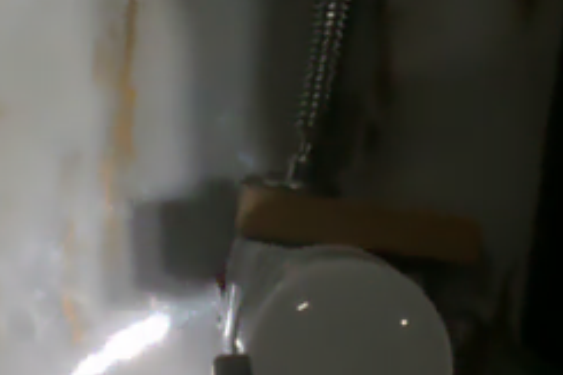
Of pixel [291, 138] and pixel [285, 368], pixel [285, 368] is higher.
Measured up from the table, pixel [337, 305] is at 4.4 inches.
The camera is 13.7 inches above the table.
